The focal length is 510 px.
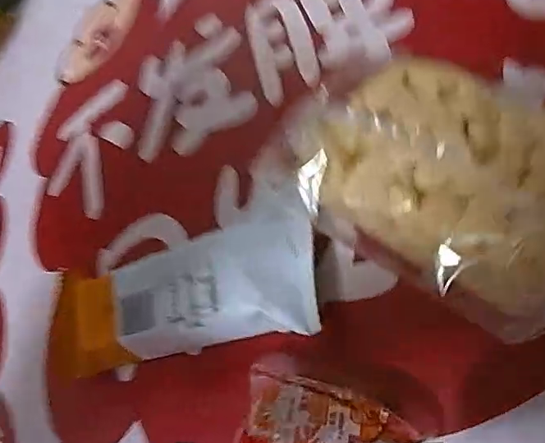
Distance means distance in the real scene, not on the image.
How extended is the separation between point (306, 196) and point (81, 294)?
0.366 feet

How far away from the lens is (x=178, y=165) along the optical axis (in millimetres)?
222

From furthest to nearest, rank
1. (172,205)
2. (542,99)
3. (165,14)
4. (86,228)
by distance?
1. (165,14)
2. (86,228)
3. (172,205)
4. (542,99)

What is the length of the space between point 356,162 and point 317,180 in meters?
0.01

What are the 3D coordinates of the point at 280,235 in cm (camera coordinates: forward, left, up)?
(16.5, -0.3, -0.5)

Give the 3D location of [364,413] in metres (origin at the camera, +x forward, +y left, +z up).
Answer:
(0.130, -0.025, -0.052)

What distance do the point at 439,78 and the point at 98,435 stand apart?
198 millimetres

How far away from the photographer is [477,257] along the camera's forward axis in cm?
12.0

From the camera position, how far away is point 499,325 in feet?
0.40

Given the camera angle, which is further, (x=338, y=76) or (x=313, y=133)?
(x=338, y=76)

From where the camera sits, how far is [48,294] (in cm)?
24.6

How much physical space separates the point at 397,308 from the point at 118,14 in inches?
10.22

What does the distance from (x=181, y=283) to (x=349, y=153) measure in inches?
2.98

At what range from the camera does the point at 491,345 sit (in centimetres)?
13.6

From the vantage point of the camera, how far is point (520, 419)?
124mm

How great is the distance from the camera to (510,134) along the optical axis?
123mm

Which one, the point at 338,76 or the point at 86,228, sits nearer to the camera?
the point at 338,76

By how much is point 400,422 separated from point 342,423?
0.03 m

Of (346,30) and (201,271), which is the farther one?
(346,30)

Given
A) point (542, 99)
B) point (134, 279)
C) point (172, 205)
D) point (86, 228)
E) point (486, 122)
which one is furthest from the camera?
point (86, 228)

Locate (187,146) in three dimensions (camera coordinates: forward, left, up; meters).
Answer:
(0.223, 0.038, 0.034)

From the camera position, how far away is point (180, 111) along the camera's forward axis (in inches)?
9.19

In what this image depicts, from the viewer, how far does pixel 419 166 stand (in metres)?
0.13
